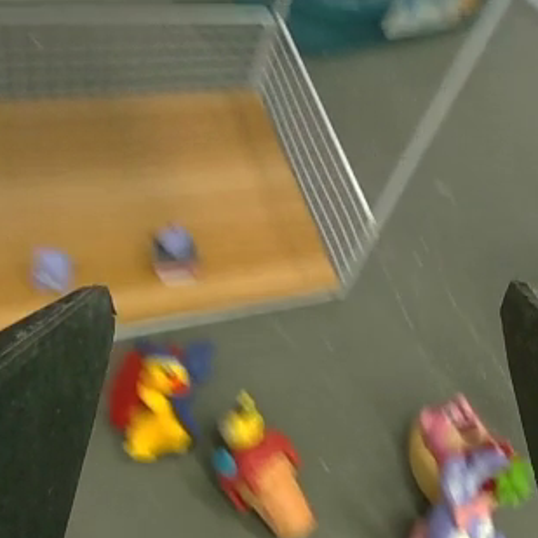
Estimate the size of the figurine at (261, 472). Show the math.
Actual size ≈ 7.0 cm
Edge pixels: (220, 427), (313, 529)
Apparent size = √((313 - 220)² + (529 - 427)²) = 138 px
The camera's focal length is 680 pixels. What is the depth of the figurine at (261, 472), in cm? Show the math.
Distance from the camera = focal length · actual size / apparent size = 680 · 7.0 / 138 = 34.5 cm
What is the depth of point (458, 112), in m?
0.627
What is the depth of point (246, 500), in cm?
35.1
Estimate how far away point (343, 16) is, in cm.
57.2
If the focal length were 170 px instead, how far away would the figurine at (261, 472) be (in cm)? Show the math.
Distance from the camera = focal length · actual size / apparent size = 170 · 7.0 / 138 = 8.6 cm
